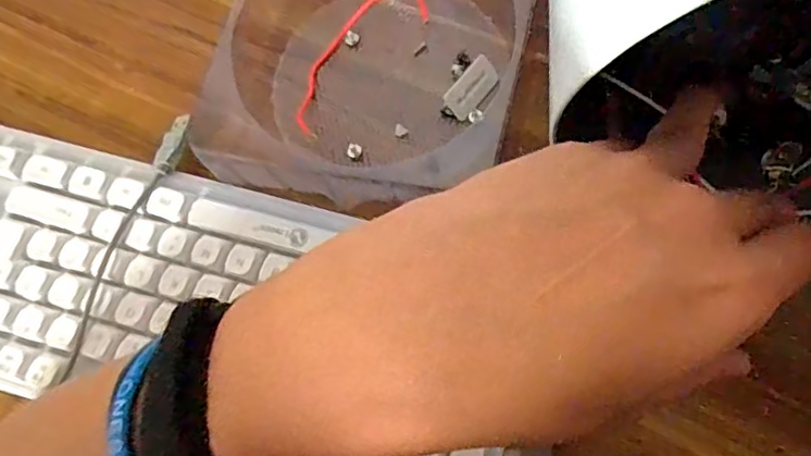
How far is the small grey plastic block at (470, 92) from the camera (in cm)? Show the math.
Opposite edges: (491, 62), (446, 115)
Physical span: about 4.0 cm
Span in pixels = sqrt((491 - 446)^2 + (115 - 62)^2) = 70 px
Focal length: about 620 px
Distance from the camera = focal length * physical span / span in pixels = 620 * 4.0 / 70 = 35.4 cm
